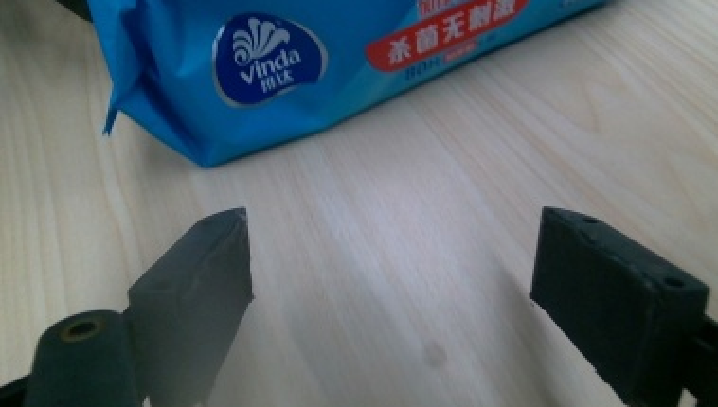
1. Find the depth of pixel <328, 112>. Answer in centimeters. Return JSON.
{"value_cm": 14.2}
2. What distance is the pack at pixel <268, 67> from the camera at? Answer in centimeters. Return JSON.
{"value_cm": 12.7}
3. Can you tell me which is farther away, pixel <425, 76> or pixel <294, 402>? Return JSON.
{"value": "pixel <425, 76>"}
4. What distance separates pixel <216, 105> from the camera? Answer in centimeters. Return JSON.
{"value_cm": 12.8}
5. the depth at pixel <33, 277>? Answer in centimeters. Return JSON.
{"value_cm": 12.7}
